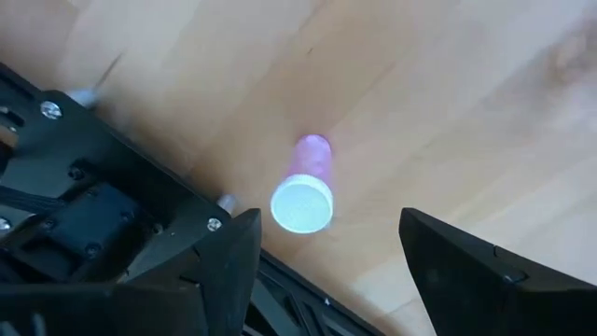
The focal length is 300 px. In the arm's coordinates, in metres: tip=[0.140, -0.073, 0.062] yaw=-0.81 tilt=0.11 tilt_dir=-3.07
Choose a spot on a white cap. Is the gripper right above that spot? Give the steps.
White cap: at (301, 204)
Where the gripper would land: (328, 194)
Gap right in the picture ≈ -0.011 m
Gap up in the picture ≈ -0.006 m
Picture right, in the arm's axes = (cos(yaw), sin(yaw)) = (cos(-0.81), sin(-0.81)) = (0.689, -0.724)
Picture up, in the arm's axes = (-sin(yaw), cos(yaw)) = (0.724, 0.689)
Move = gap right * picture right + gap up * picture up = -0.011 * (0.689, -0.724) + (-0.006) * (0.724, 0.689) = (-0.012, 0.004) m
Target = tip + move = (0.140, -0.073) + (-0.012, 0.004) = (0.128, -0.069) m
Length of the move = sqrt((-0.012)^2 + 0.004^2) = 0.013 m
Lined up (within 0.02 m)? 0.013 < 0.02, so yes
